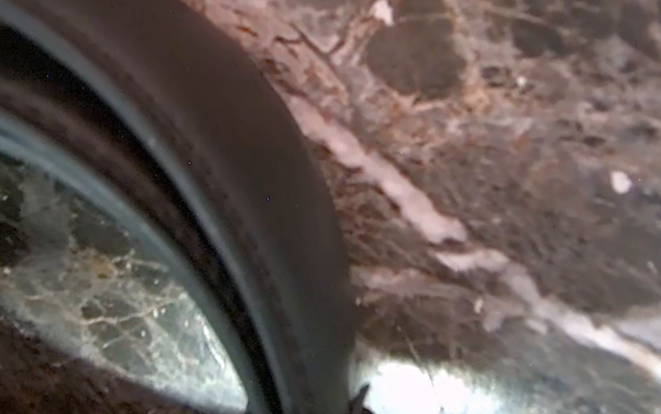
Q: Estimate how far from the lens the spot at column 124, row 298 is.
A: 12.0 cm.
Q: Is the separation between the spot at column 155, row 268 and the camera under 20 cm?
A: Yes.
Q: What is the range offset of the spot at column 16, row 191 behind the spot at column 343, row 42?
A: 2.3 cm.
Q: how far away is the spot at column 360, row 189 from the spot at column 124, row 298
A: 5.6 cm.
Q: How much distance separates the camera from the spot at column 360, row 189?
A: 10.2 cm.
Q: What's the range from the camera to the spot at column 563, row 339?
A: 10.6 cm.
Q: How far into the scene is the spot at column 370, row 227, counting from the camera?
A: 10.5 cm.
